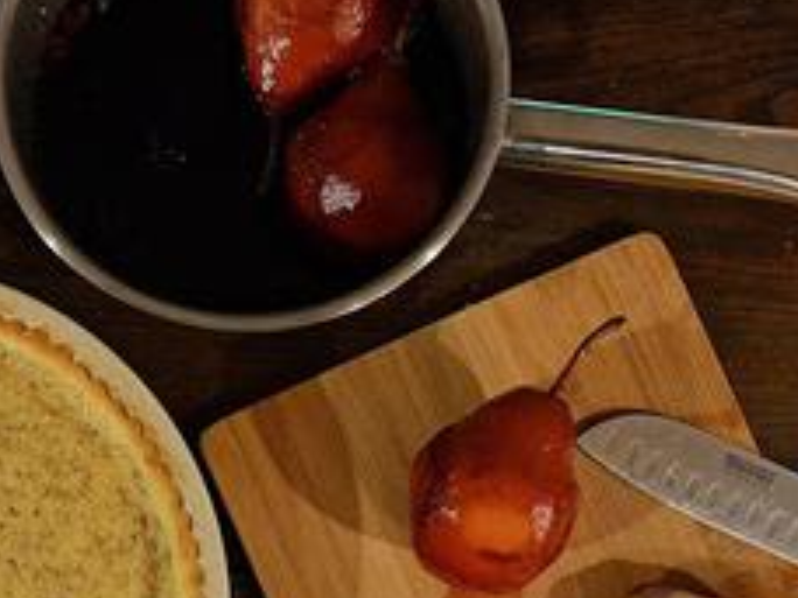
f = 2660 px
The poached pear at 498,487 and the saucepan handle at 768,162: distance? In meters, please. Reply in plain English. Straight-line distance, the poached pear at 498,487 to the saucepan handle at 768,162: 0.168 meters.
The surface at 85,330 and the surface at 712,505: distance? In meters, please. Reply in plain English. Straight-line distance, the surface at 85,330 to the surface at 712,505: 0.246 meters.
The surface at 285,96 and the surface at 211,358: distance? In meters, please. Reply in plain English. Straight-line distance, the surface at 285,96 to the surface at 211,358: 0.109 meters.
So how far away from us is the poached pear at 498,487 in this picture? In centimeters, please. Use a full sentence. Relative to the camera, the poached pear at 498,487 sits at a depth of 95.8 centimeters.
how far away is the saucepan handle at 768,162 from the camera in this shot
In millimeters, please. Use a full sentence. The saucepan handle at 768,162 lies at roughly 1006 millimeters from the camera.
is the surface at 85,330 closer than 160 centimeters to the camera yes
